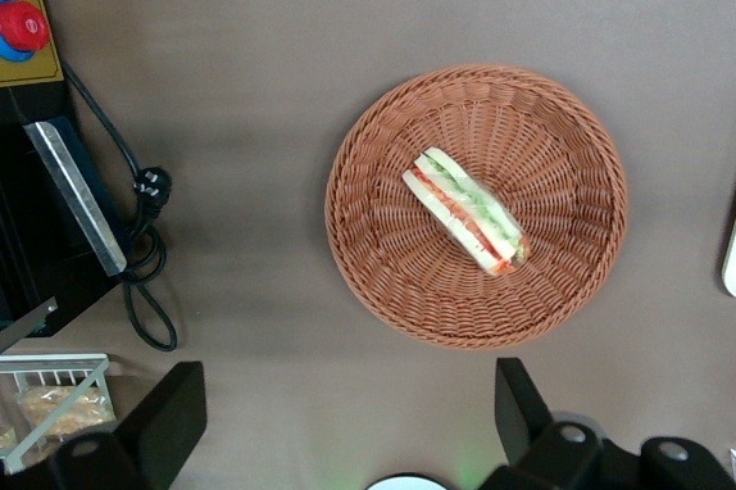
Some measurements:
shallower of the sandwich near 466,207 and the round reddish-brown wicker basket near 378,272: sandwich
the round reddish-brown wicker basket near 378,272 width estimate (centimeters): 29.2
